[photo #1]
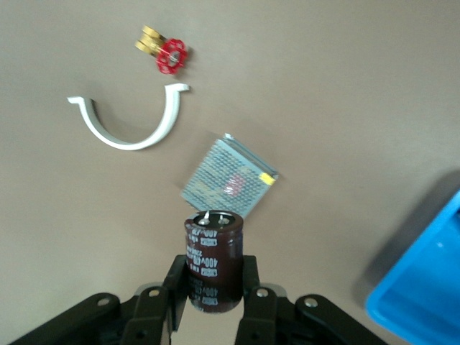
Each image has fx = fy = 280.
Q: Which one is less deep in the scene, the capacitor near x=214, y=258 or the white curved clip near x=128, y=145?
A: the capacitor
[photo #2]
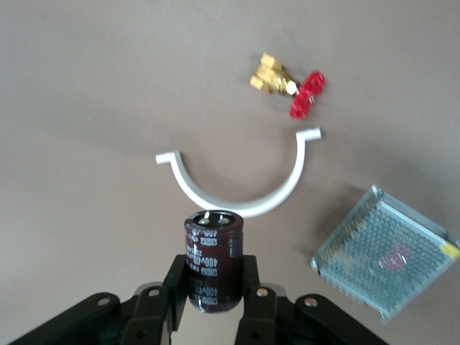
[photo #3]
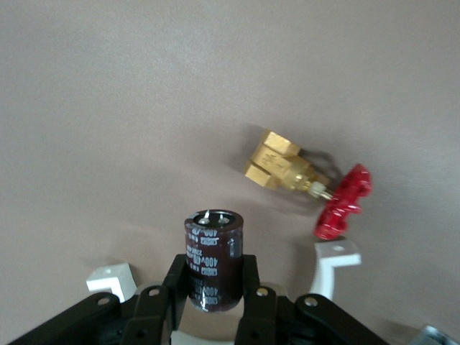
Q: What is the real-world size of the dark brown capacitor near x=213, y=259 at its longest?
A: 5.2 centimeters
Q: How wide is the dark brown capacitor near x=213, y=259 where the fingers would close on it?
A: 2.9 centimeters
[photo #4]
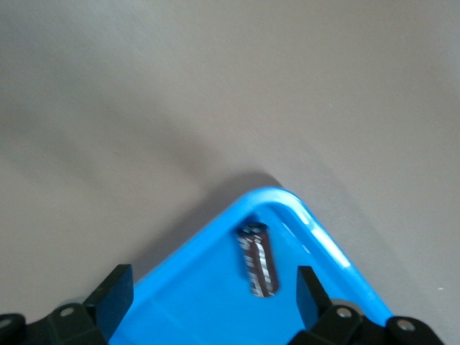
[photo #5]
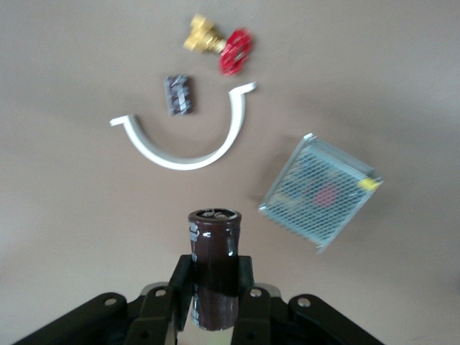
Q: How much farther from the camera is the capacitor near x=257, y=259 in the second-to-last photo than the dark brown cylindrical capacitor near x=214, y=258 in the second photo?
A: 10.5 centimeters
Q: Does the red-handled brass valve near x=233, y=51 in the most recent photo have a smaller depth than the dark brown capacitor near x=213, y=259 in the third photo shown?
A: no
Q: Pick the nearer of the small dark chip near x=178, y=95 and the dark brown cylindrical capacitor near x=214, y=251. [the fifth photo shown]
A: the dark brown cylindrical capacitor
